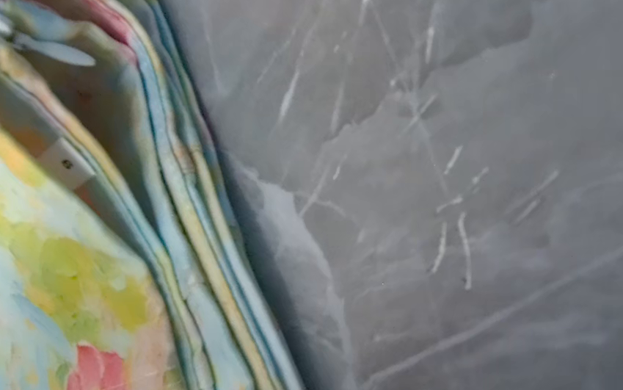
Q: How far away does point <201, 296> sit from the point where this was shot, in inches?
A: Approximately 5.0 inches.
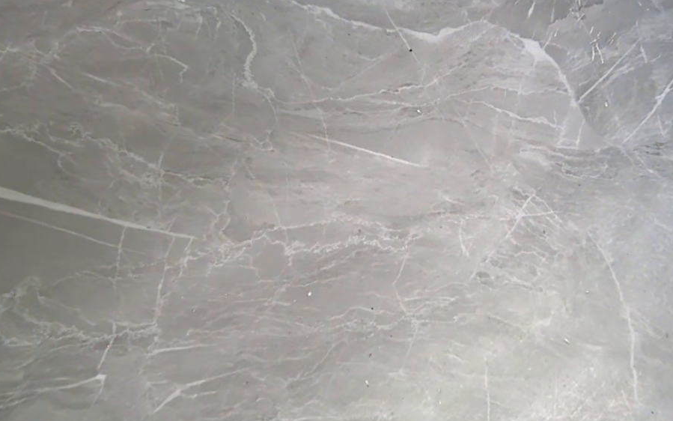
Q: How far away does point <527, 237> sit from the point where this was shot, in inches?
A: Approximately 11.2 inches.
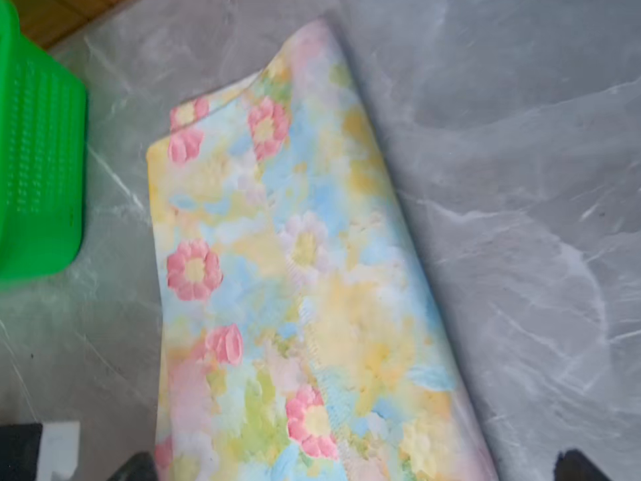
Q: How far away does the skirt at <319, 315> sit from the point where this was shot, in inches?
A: Approximately 11.8 inches.
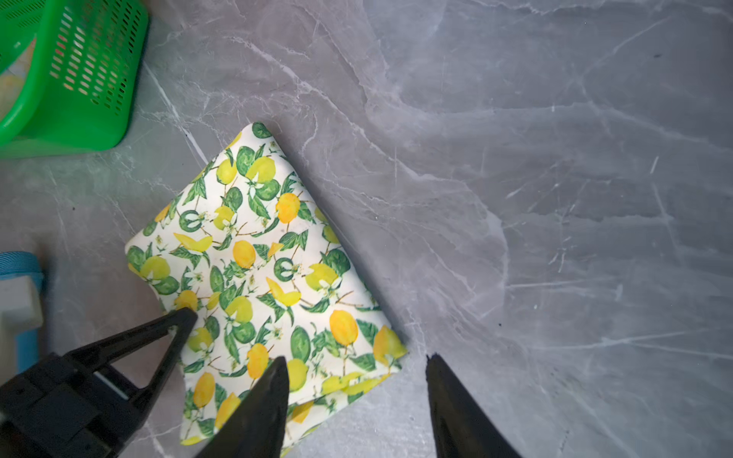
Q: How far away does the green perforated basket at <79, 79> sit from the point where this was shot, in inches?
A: Approximately 10.6 inches.
